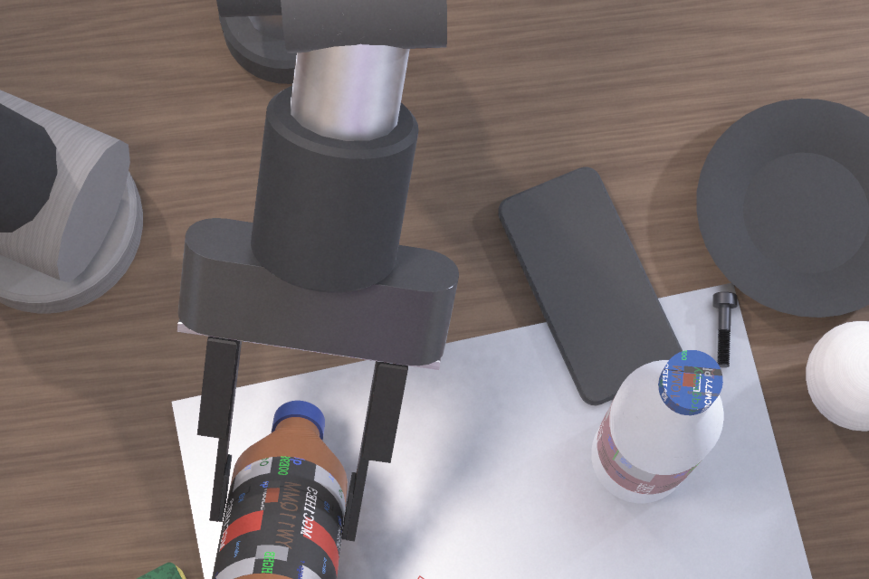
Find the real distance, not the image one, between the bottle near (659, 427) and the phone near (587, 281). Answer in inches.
8.2 inches.
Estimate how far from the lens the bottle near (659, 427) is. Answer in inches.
37.7 inches.
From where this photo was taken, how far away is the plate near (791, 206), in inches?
45.9 inches.
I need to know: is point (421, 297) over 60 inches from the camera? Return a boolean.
False
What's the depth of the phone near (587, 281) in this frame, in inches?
45.2 inches.
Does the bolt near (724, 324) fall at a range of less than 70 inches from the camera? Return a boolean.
True
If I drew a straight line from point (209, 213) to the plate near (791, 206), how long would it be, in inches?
14.6 inches.
